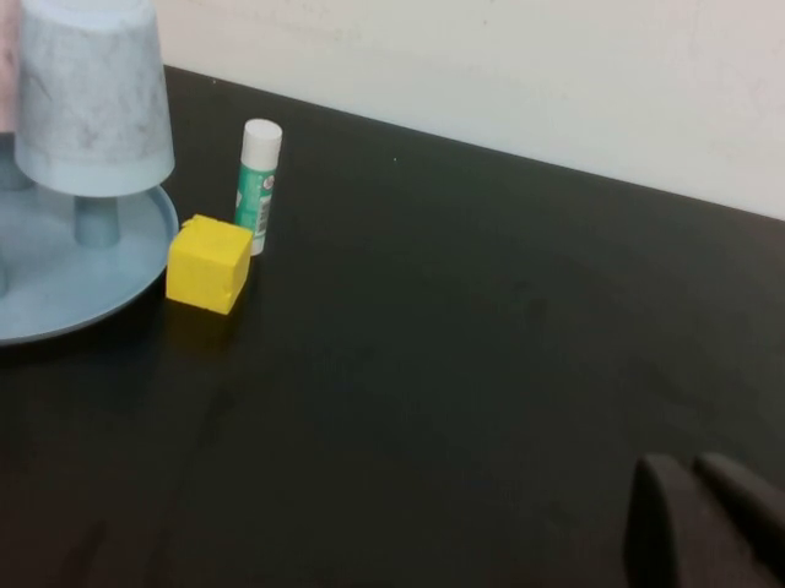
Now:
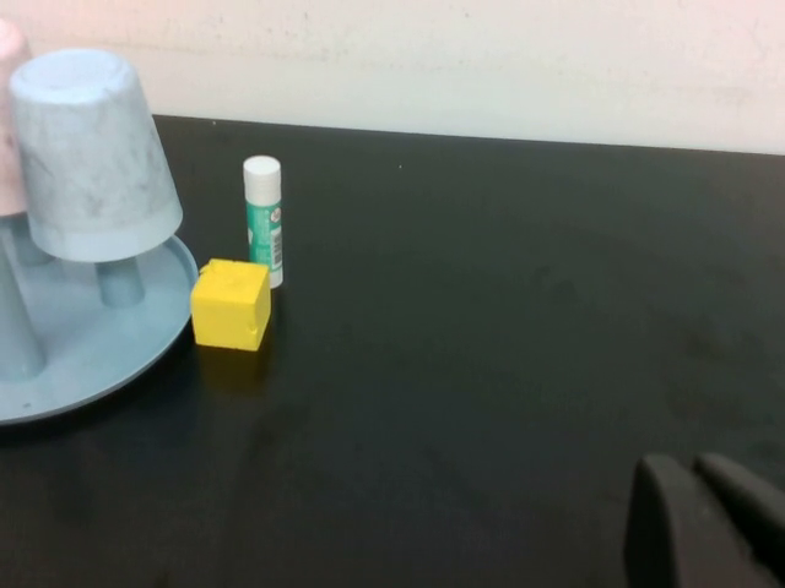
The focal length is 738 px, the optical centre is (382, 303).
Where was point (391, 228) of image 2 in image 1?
[378, 218]
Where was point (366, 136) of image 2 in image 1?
[366, 124]
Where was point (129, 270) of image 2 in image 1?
[108, 211]
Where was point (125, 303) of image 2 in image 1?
[99, 244]
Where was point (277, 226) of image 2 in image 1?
[268, 193]
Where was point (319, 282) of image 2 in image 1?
[299, 258]
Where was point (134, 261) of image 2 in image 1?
[115, 203]
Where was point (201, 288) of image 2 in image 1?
[181, 241]
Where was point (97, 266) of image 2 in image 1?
[77, 201]
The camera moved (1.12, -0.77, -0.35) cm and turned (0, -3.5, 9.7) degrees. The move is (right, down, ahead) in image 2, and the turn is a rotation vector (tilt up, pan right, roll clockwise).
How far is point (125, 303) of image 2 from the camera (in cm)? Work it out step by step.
Same point in image 1: (99, 244)
Lens distortion: small
Corrected for the turn = (99, 244) rotated by (0, 3.5, -9.7) degrees = (144, 289)
Parallax in x = 144 − 125 = 19 px
Pixels from centre = 144 − 382 = -238 px
Depth = (focal length × move right − pixels from centre × move ahead) / parallax = (738 × 1.12 − (-238) × (-0.35)) / 19 = (826.56 − 83.3) / 19 = 743.26 / 19 = 39.1 cm
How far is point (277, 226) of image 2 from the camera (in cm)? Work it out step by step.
Same point in image 1: (268, 193)
Lens distortion: small
Corrected for the turn = (268, 193) rotated by (0, 3.5, -9.7) degrees = (297, 211)
Parallax in x = 297 − 277 = 20 px
Pixels from centre = 297 − 382 = -85 px
Depth = (focal length × move right − pixels from centre × move ahead) / parallax = (738 × 1.12 − (-85) × (-0.35)) / 20 = (826.56 − 29.75) / 20 = 796.81 / 20 = 39.8 cm
